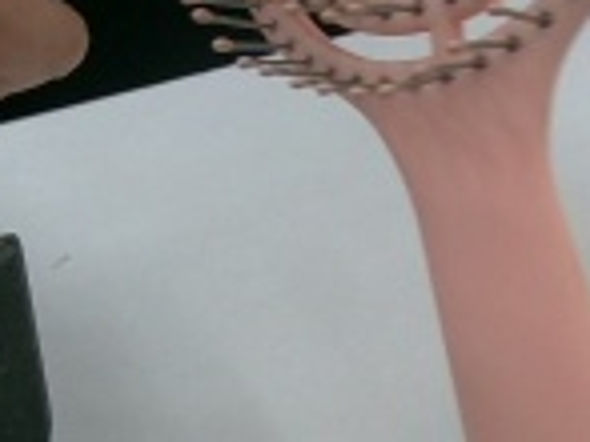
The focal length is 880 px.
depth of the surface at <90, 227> roughly 0.380 metres
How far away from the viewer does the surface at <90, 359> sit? roughly 0.304 metres
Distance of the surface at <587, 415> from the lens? roughly 0.123 metres
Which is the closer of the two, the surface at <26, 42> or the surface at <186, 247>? the surface at <26, 42>
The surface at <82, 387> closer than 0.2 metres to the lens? no
